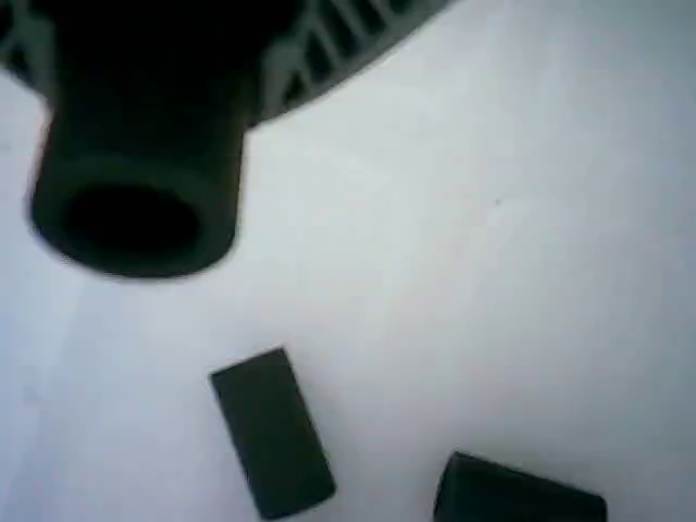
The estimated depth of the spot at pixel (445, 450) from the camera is 275mm.
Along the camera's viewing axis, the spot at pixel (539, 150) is 290mm out.
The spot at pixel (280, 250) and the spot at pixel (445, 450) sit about 144mm from each other.
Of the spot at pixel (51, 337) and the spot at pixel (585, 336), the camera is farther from the spot at pixel (585, 336).
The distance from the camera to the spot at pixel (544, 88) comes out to 292mm.
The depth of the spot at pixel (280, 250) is 264mm.
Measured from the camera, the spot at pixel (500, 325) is 283mm away.
